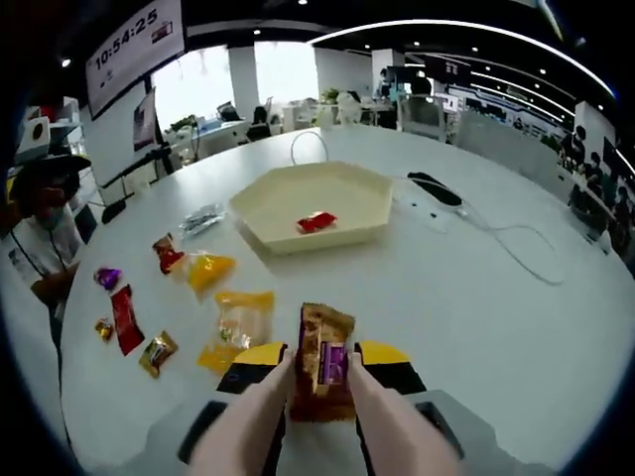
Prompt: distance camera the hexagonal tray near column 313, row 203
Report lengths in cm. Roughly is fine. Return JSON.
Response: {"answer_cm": 28}

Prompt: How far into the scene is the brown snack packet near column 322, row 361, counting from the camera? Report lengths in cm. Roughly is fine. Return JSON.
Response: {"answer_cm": 11}

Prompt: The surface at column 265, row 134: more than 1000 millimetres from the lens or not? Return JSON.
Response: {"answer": true}

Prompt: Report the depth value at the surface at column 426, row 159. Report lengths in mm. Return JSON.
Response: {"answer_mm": 456}

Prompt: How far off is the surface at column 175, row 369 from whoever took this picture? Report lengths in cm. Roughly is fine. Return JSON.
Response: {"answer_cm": 12}

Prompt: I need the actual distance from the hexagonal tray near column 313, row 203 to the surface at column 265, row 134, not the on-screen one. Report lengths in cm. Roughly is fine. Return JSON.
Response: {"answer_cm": 221}

